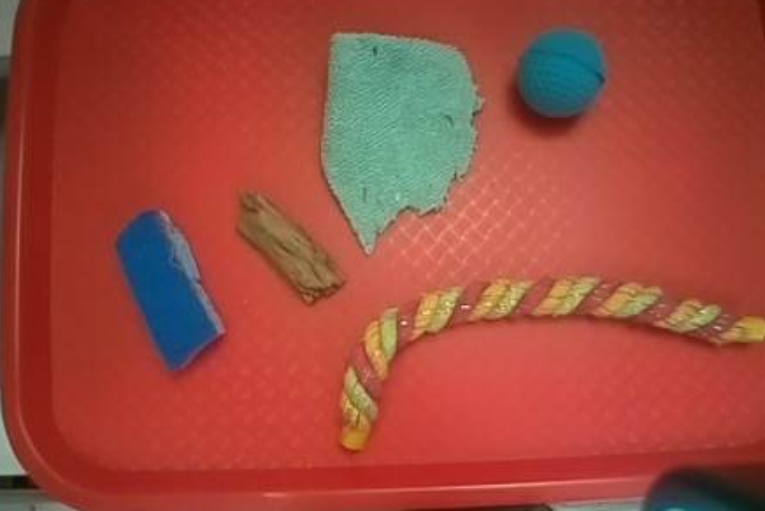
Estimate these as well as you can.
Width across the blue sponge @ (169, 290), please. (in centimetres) 3 centimetres
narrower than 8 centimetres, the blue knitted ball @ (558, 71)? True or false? true
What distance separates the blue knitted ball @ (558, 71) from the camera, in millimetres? 253 millimetres
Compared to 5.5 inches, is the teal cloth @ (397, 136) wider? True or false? false
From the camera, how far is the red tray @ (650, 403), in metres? 0.27 metres
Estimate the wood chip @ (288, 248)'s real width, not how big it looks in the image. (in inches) 1 inch
